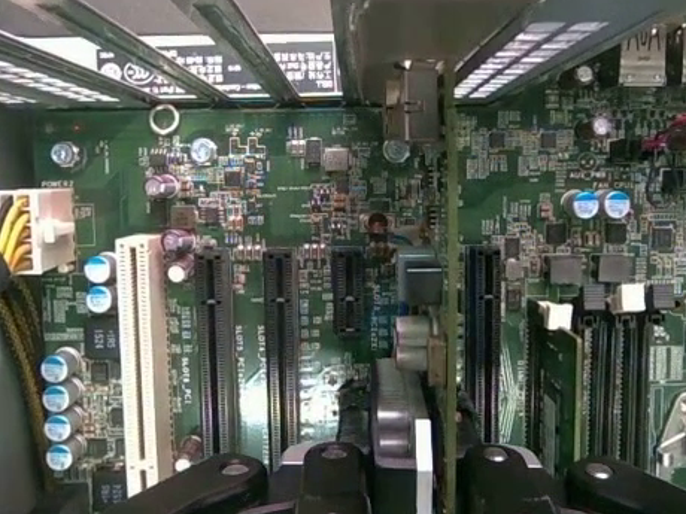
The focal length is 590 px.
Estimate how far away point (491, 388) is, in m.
0.178
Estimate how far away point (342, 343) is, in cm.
18.3
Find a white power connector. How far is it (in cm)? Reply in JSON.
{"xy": [49, 206], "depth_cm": 16.3}
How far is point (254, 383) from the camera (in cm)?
18.2
